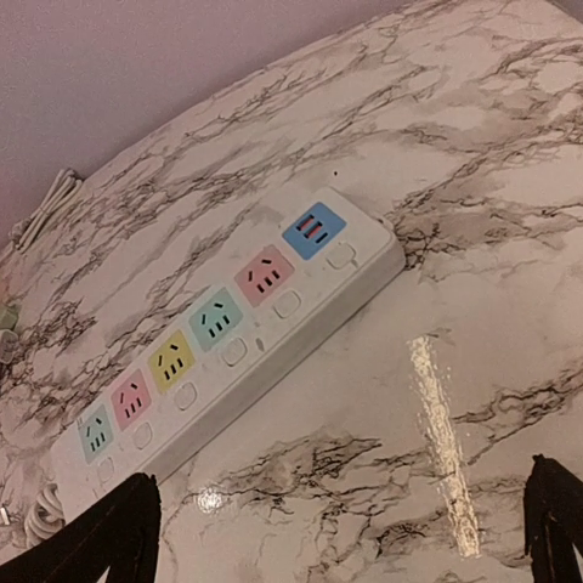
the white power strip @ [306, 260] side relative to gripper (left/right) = left
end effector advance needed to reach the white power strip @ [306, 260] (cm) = 17.1
